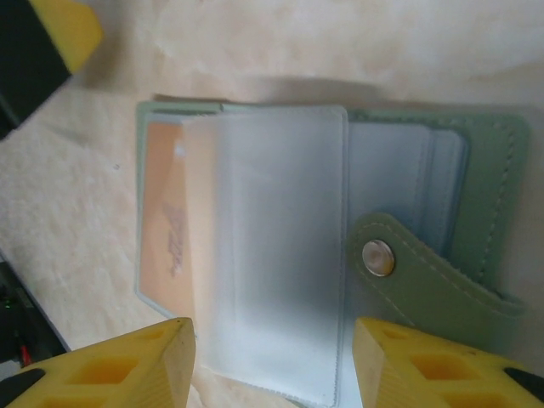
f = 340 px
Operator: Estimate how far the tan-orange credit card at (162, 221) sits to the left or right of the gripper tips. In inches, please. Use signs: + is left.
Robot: +2.1
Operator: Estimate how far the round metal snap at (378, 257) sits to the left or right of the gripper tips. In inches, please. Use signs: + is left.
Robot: -1.1
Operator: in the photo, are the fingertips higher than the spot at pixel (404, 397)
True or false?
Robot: True
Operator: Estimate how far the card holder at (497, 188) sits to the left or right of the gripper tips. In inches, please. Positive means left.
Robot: -2.1
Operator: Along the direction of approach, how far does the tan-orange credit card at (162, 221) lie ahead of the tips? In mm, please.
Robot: 76
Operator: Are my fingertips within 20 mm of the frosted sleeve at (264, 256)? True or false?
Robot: False
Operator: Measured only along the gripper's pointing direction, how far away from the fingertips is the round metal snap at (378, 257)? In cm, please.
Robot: 0.6
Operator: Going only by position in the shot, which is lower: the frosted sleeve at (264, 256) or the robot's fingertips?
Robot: The robot's fingertips
